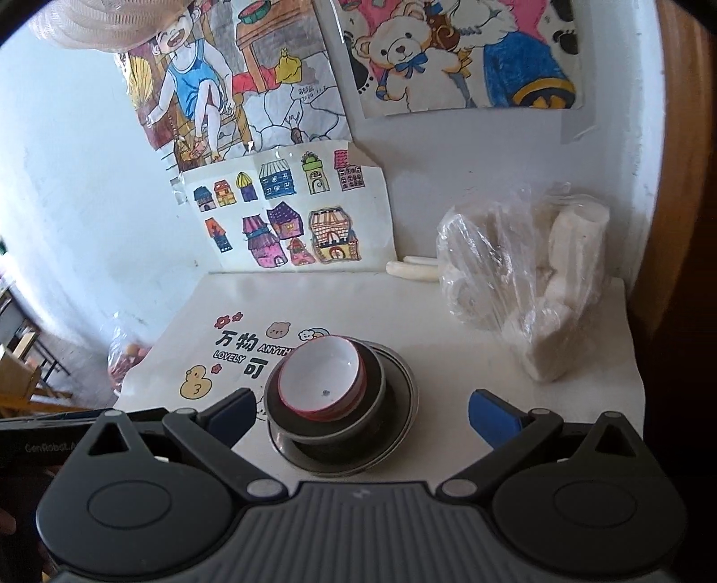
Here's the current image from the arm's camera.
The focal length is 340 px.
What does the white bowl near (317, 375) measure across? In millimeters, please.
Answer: Around 88 millimeters, I'd say.
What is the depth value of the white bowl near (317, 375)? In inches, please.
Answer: I'd say 12.7 inches.
